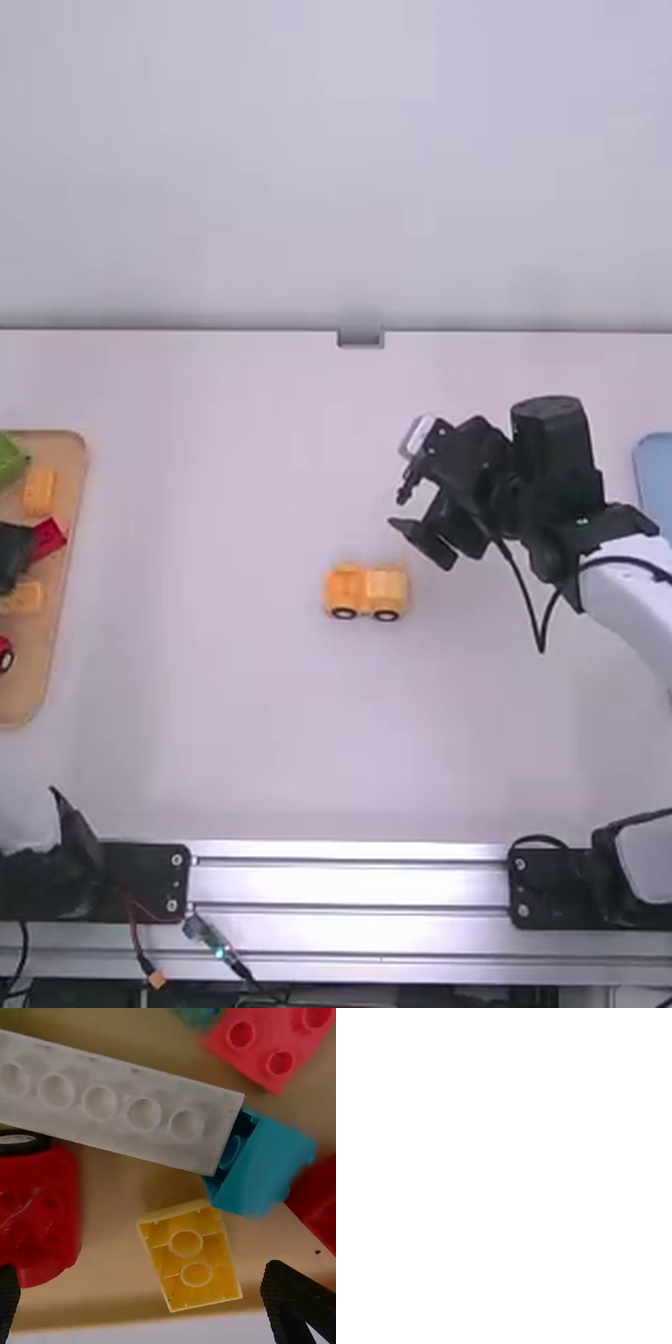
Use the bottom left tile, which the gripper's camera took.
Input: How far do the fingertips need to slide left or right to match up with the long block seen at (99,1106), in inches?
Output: About 0.6in to the left.
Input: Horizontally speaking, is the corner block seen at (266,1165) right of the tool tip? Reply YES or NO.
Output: YES.
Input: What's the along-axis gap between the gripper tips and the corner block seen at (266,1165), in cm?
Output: 1.0cm.
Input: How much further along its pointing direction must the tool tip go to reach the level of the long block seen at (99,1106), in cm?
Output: That'd be 3.2cm.
